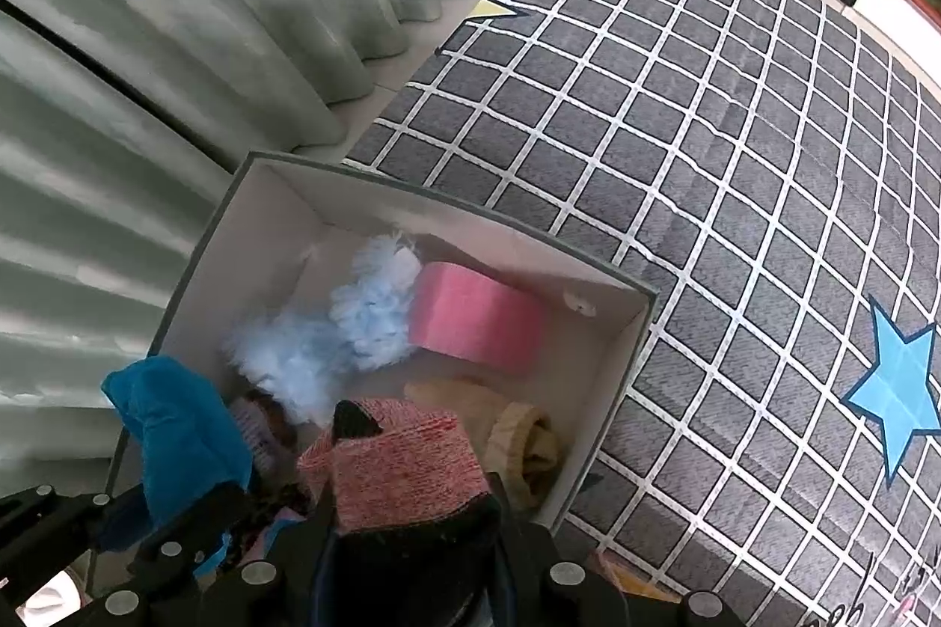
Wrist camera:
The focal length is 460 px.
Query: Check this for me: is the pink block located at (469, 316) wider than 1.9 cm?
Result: Yes.
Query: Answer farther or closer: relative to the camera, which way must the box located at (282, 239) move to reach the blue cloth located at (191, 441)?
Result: closer
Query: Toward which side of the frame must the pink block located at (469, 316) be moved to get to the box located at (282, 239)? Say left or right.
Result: left
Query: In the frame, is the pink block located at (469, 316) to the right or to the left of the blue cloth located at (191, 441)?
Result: right
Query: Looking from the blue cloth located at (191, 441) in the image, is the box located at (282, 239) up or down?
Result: up
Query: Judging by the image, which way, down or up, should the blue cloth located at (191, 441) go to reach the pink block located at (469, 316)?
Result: up
